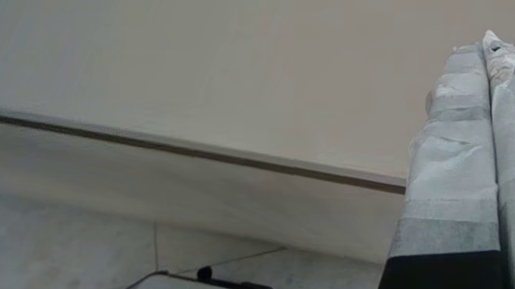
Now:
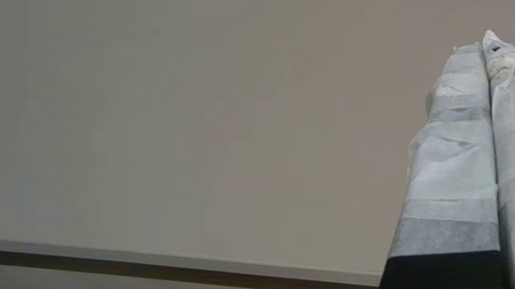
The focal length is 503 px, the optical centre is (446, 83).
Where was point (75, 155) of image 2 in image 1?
[75, 18]
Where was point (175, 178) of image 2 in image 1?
[184, 51]
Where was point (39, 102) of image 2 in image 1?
out of view
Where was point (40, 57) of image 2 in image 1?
out of view
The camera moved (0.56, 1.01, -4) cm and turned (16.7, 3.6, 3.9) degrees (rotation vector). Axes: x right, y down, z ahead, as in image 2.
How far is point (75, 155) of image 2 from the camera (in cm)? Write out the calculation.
Same point in image 1: (75, 18)
Lens distortion: small
With the camera's turn undone = (75, 18) rotated by (-16.7, -3.6, -3.9) degrees = (20, 194)
Parallax in x = 20 − 75 = -55 px
Pixels from centre = 20 − 446 = -426 px
Depth = (focal length × move right − pixels from centre × move ahead) ÷ parallax = (503 × 0.56 − (-426) × (-4)) ÷ (-55) = (281.68 − 1704) ÷ (-55) = -1422.32 ÷ (-55) = 25.9 cm
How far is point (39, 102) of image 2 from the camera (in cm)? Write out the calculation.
Same point in image 1: out of view, so can't triangulate
Depth ≈ 27.5 cm
